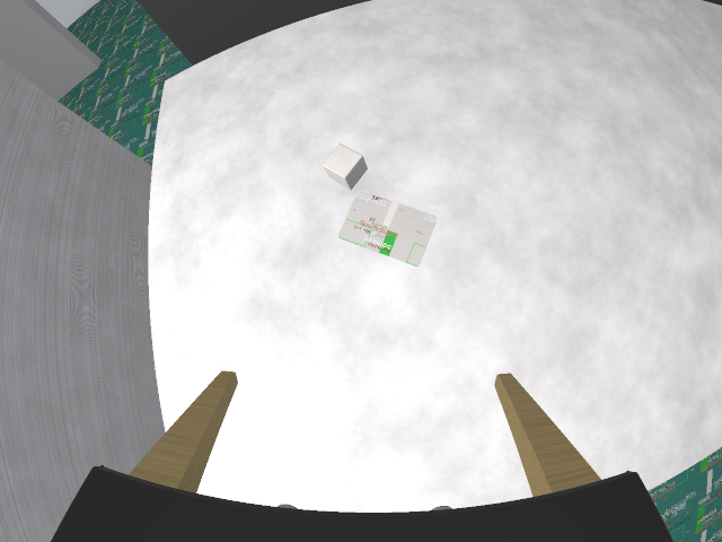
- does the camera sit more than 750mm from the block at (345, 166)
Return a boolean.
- False
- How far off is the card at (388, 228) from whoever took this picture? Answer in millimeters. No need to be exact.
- It's 337mm away.
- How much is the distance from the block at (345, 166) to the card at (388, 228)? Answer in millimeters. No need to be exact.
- Close to 74mm.
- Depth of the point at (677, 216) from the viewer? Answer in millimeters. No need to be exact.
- About 276mm from the camera.
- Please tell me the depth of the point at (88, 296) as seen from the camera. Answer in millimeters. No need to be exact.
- It's 466mm away.
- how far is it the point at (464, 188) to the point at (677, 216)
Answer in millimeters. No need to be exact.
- Roughly 262mm.
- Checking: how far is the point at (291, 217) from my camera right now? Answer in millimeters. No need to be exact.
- That's 362mm.
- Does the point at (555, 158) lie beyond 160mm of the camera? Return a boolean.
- True
